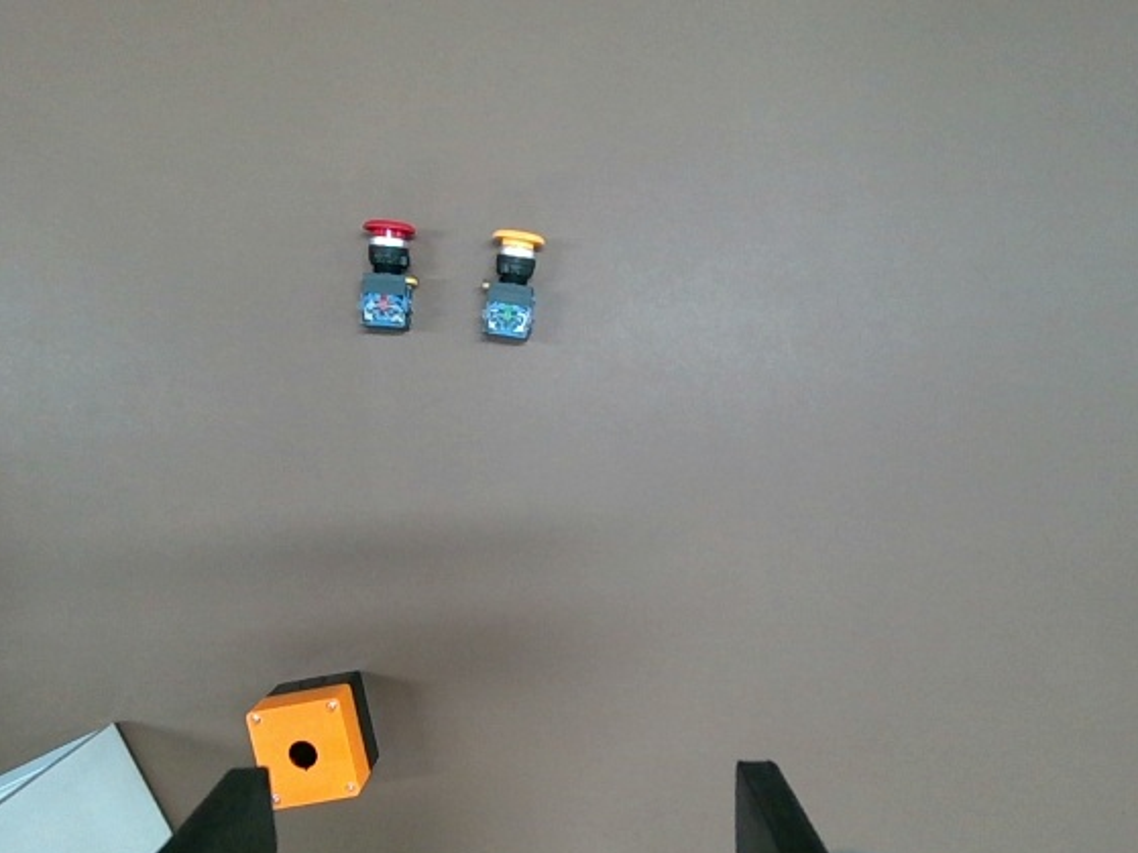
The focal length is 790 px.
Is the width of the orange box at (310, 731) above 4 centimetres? Yes
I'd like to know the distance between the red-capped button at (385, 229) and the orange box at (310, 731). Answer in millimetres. Roughly 374 millimetres
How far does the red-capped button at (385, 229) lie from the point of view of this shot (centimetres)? Roughly 57.4 centimetres
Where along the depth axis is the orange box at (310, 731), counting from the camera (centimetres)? Roughly 58.1 centimetres
